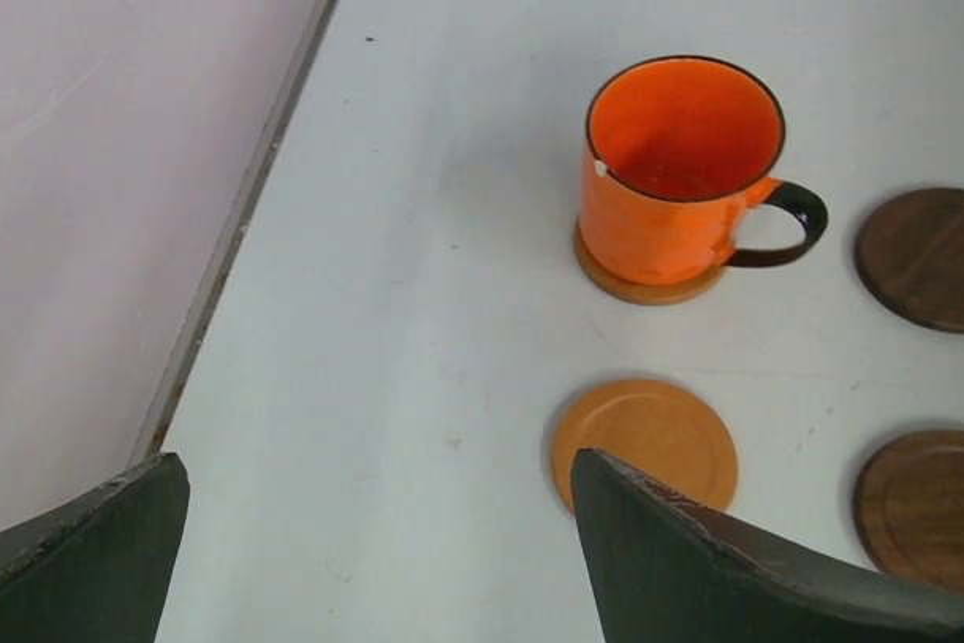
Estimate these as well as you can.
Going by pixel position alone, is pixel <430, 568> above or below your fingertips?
Below.
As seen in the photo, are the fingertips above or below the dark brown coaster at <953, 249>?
Below.
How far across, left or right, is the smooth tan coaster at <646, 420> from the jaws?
13.8 centimeters right.
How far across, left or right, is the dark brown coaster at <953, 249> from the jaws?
30.5 centimeters right.
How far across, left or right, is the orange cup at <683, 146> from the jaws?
16.5 centimeters right.
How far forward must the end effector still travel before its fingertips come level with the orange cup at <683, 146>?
25.3 centimeters.
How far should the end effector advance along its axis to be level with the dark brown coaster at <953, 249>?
20.2 centimeters.
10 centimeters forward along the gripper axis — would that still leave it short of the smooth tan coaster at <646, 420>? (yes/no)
Yes.
